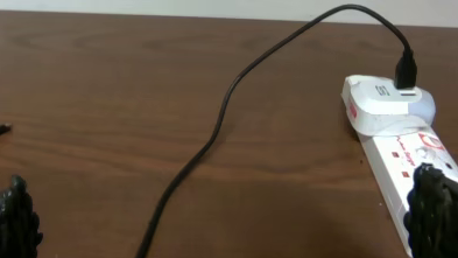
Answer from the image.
* **depth to the white adapter at column 388, row 112:** 32 centimeters
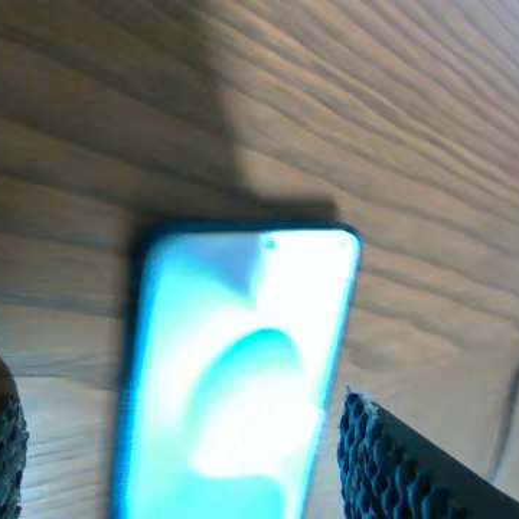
* **depth to the phone at column 247, row 286:** 12 centimeters
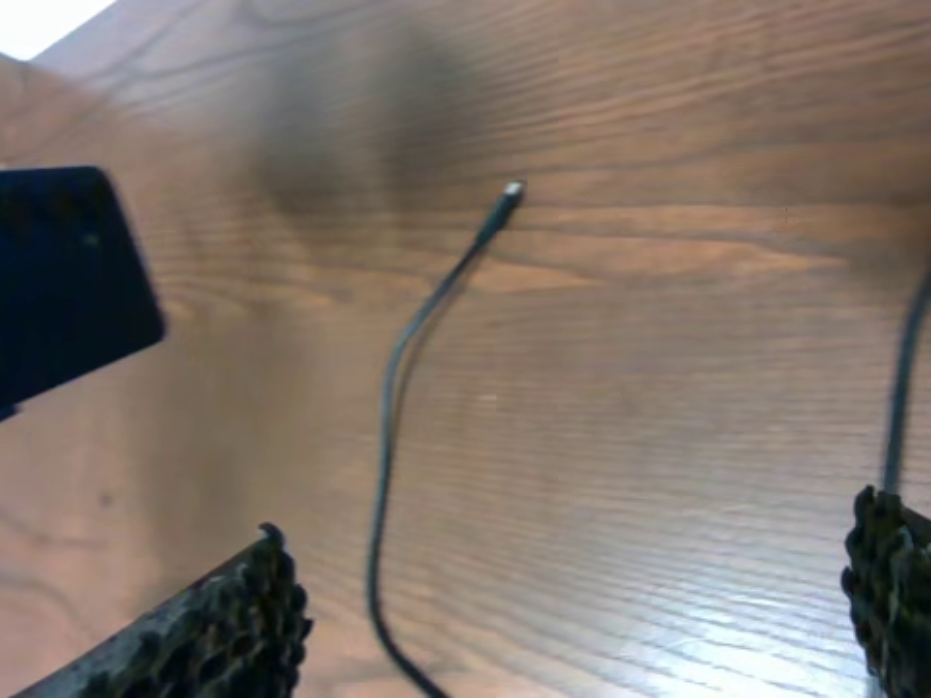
* **depth to the phone at column 47, row 303:** 23 centimeters
